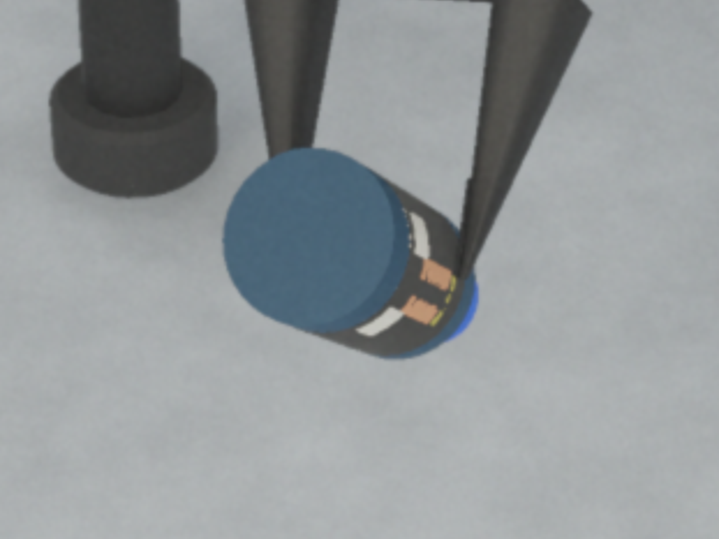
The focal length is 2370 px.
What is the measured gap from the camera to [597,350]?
96.7 centimetres

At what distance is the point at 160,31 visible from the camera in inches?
39.62

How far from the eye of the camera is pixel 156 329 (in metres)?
0.971

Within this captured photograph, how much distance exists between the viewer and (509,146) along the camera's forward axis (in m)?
0.665

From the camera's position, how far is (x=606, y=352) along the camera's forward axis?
96.6 cm

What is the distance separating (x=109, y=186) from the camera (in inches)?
40.64
